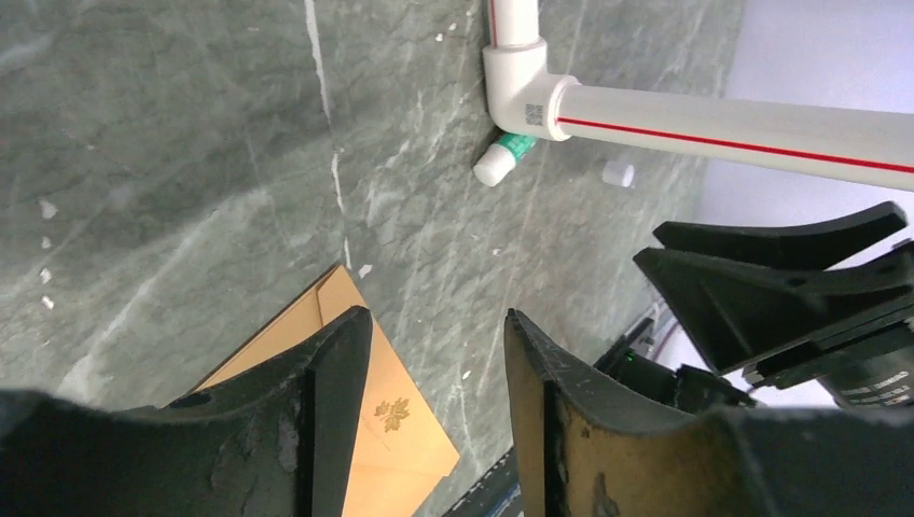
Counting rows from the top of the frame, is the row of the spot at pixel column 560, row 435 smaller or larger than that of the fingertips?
larger
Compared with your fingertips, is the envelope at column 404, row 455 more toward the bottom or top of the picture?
bottom
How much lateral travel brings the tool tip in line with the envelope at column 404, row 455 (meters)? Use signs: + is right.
-0.029
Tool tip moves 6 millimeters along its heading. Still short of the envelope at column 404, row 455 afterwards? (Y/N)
Y
